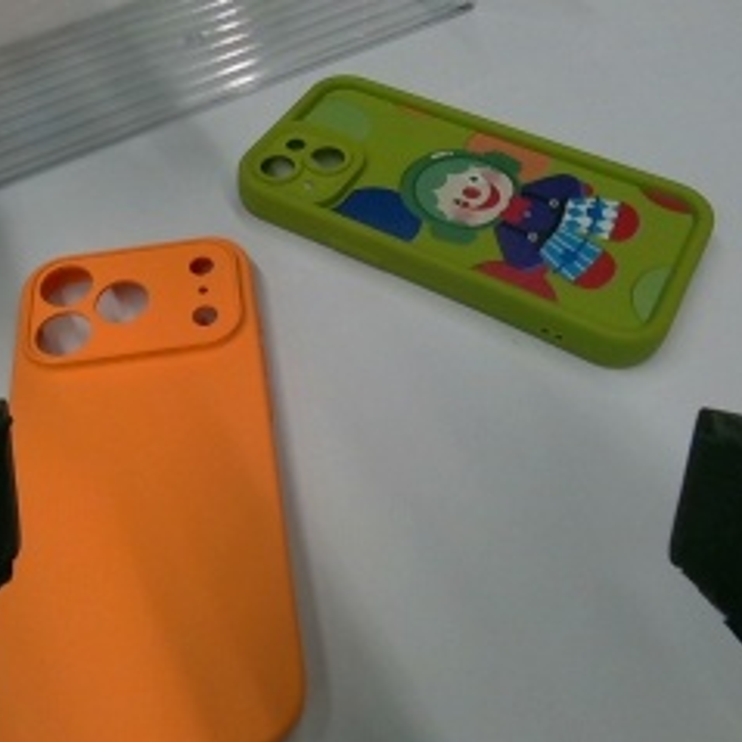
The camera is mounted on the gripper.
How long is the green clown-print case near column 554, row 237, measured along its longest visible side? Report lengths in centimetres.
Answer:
15.0
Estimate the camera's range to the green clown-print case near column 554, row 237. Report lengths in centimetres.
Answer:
21.8
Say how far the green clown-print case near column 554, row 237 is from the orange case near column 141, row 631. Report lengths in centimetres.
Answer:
17.2
